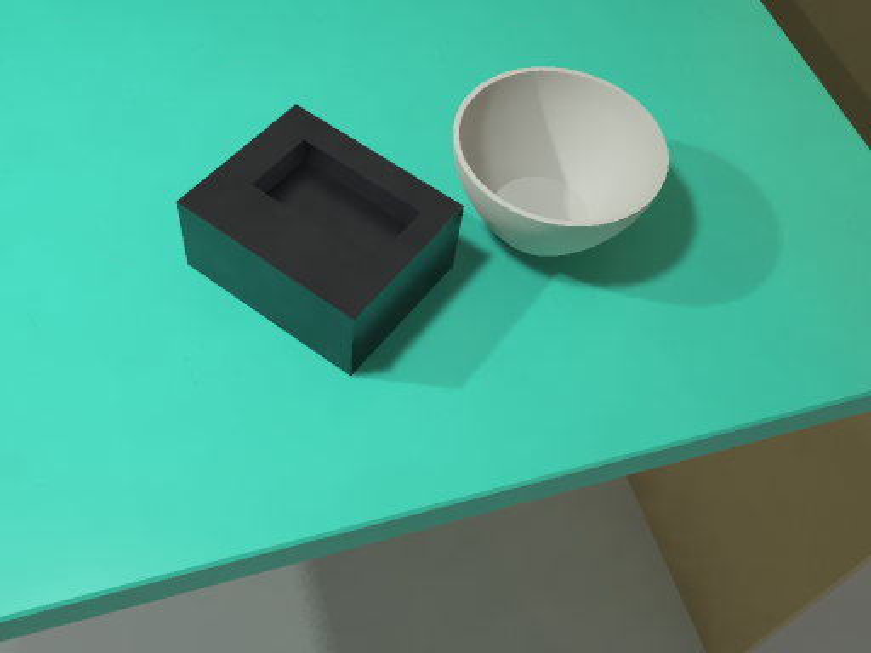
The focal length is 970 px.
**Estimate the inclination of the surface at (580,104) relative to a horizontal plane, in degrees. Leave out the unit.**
72

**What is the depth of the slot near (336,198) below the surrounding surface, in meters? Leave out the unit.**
0.017

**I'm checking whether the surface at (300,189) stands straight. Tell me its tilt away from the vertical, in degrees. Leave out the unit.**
90

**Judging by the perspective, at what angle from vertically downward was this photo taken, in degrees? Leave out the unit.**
34

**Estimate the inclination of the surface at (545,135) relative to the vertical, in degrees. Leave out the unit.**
29

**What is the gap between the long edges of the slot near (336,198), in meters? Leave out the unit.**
0.046

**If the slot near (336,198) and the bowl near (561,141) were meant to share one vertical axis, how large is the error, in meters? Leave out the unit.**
0.137

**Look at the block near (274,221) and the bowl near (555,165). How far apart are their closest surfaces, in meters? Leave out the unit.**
0.009

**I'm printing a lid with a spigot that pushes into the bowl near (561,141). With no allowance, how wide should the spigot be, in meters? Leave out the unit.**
0.122

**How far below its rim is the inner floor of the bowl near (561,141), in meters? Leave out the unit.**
0.065

